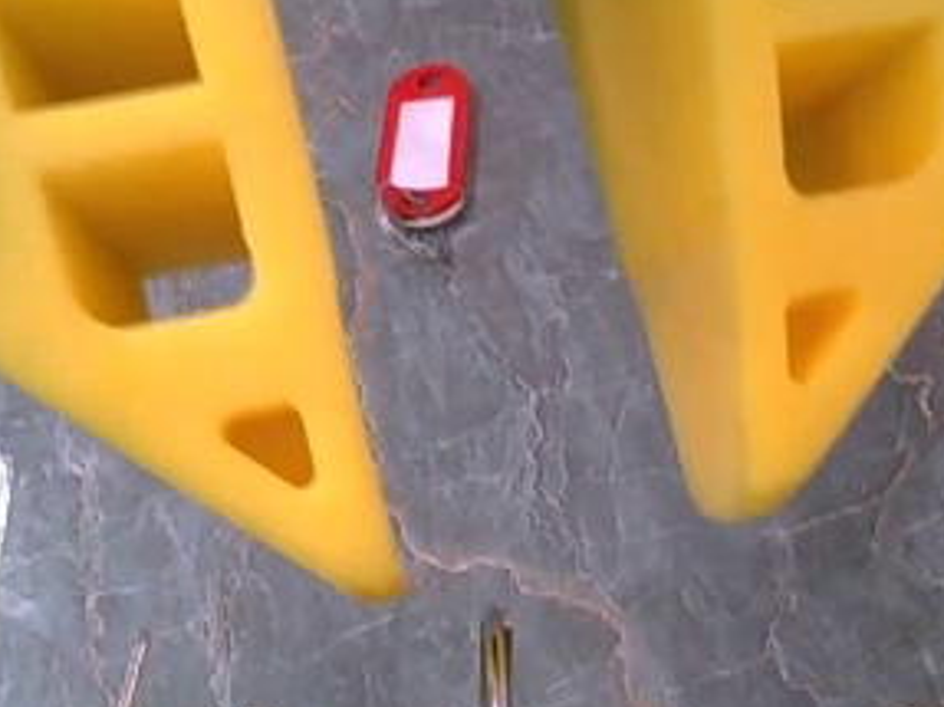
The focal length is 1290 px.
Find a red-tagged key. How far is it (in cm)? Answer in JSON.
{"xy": [422, 159], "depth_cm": 31.6}
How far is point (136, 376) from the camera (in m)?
0.078
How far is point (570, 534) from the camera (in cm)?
27.4
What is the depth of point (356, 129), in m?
0.327
